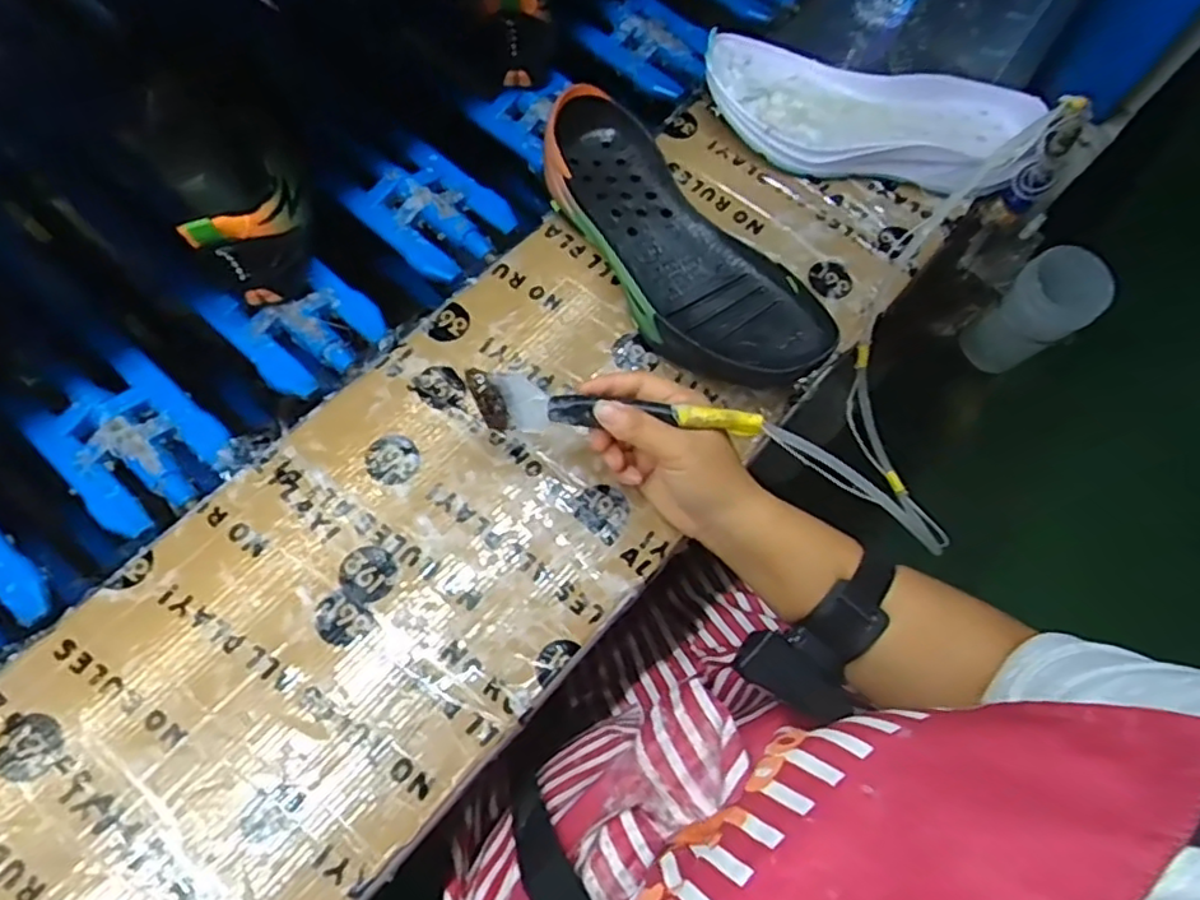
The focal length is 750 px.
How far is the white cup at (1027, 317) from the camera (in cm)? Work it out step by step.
Edge pixels: (972, 365), (1101, 258)
Real size across the line of sight ~ 16.8 cm
Size in pixels = sqrt((1101 - 972)**2 + (365 - 258)**2) = 168 px
Distance from the camera = focal length * real size / size in pixels = 750 * 16.8 / 168 = 75.0 cm
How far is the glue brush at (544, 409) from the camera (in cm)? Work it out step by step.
Edge pixels: (474, 398), (765, 427)
Real size across the line of sight ~ 17.7 cm
Size in pixels = sqrt((765 - 474)**2 + (427 - 398)**2) = 292 px
Distance from the camera = focal length * real size / size in pixels = 750 * 17.7 / 292 = 45.5 cm
